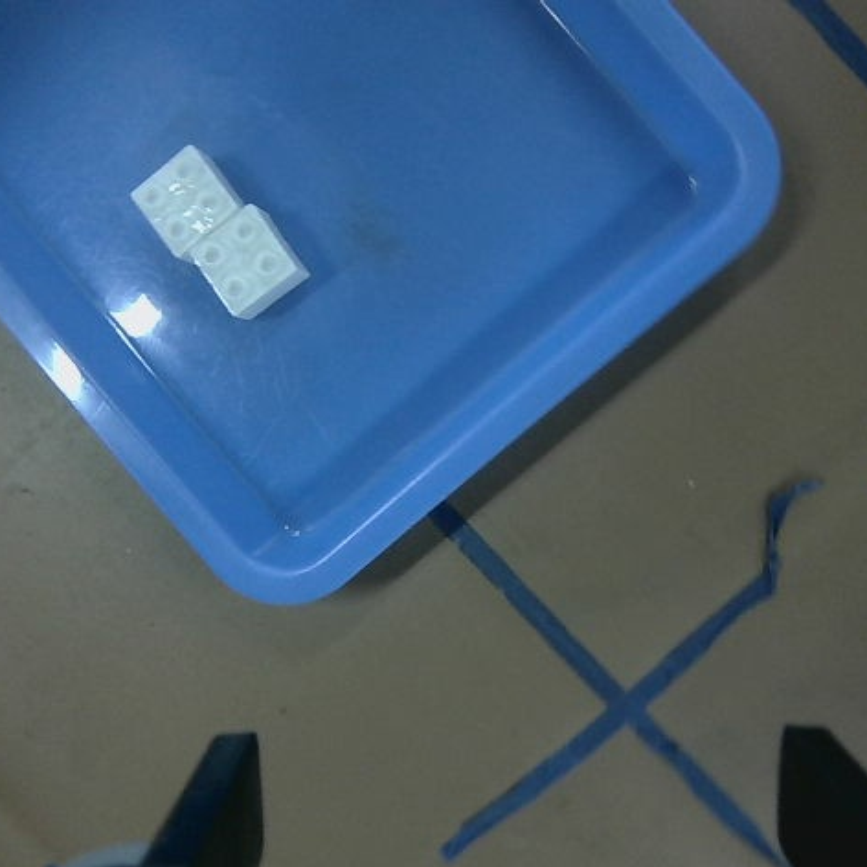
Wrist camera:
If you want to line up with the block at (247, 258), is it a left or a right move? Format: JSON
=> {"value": "left"}
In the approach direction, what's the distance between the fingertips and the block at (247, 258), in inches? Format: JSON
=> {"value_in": 7.2}
